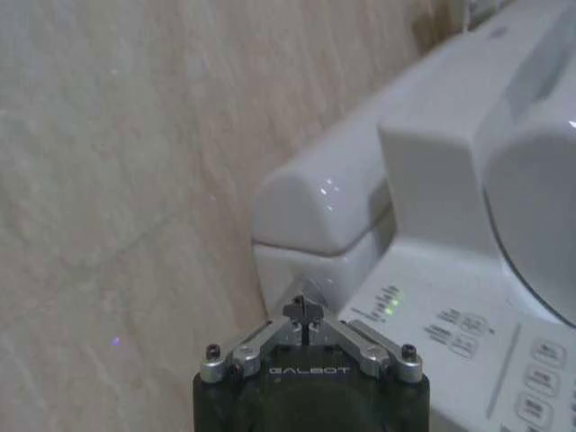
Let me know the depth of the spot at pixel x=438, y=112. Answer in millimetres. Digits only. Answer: 242
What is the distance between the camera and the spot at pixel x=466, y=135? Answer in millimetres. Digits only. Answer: 217
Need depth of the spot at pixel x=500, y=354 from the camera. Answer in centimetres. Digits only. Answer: 18.6
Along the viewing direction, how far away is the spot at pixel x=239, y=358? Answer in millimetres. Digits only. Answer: 128
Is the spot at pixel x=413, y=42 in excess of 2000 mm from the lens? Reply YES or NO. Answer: NO
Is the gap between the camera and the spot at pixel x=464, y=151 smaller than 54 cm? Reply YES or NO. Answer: YES
